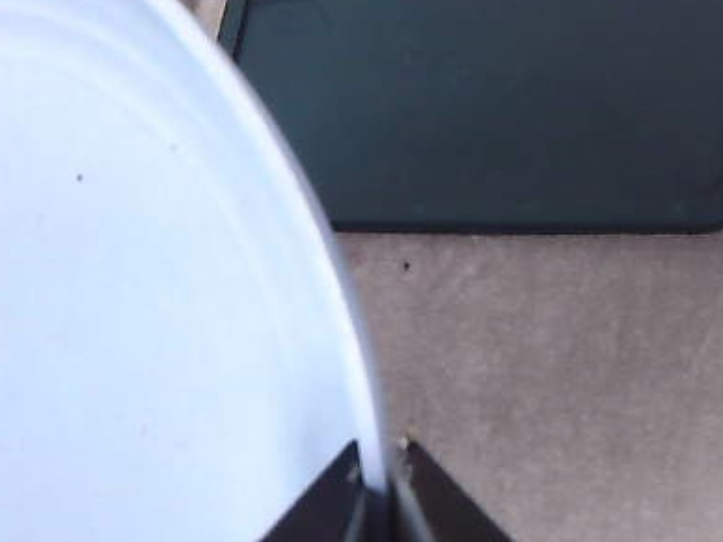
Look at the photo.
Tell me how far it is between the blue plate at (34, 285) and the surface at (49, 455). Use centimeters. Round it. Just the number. 4
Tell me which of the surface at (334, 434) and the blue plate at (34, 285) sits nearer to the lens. surface at (334, 434)
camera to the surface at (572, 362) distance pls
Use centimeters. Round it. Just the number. 34
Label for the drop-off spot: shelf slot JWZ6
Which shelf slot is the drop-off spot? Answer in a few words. Shelf slot JWZ6
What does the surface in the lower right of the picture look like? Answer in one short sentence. It is a plain, greyish-brown surface with a slightly mottled look.
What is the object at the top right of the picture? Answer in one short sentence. It is a dark, flat, tray-like object with rounded corners.
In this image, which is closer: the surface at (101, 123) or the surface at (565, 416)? surface at (101, 123)
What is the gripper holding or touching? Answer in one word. Plate
